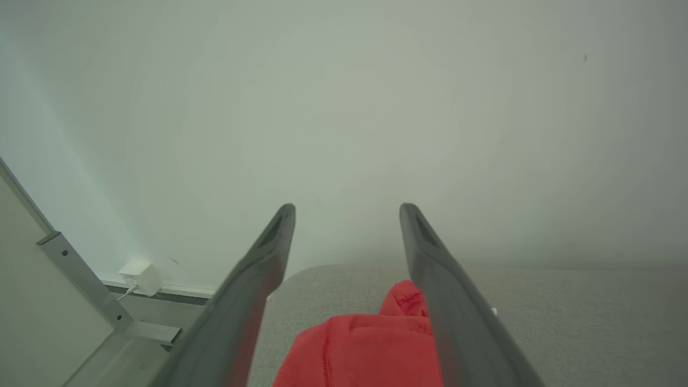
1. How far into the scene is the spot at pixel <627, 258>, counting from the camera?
0.422 m
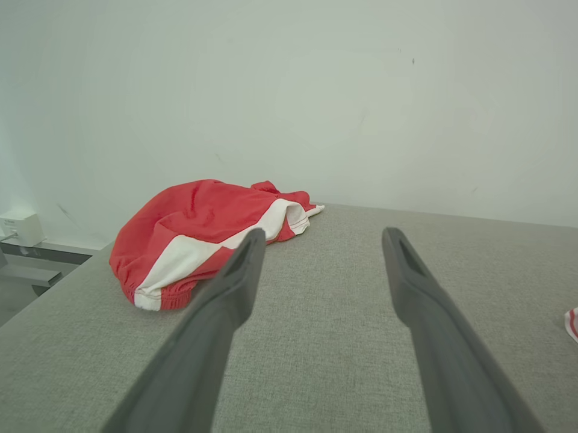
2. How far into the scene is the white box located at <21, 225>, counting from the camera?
0.868 m
